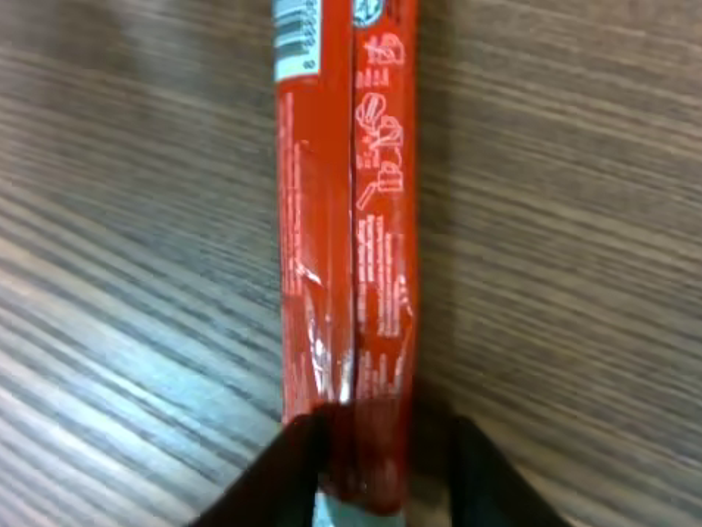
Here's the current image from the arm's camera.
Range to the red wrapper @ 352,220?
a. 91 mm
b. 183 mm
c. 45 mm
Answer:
a
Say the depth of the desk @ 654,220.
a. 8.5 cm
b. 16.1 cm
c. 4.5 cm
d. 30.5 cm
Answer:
a
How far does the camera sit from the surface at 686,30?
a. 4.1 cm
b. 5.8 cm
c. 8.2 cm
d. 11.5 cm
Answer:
c
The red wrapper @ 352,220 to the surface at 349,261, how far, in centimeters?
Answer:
0.8 cm.
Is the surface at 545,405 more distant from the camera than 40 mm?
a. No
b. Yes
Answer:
b
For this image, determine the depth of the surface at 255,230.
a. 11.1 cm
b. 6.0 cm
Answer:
a
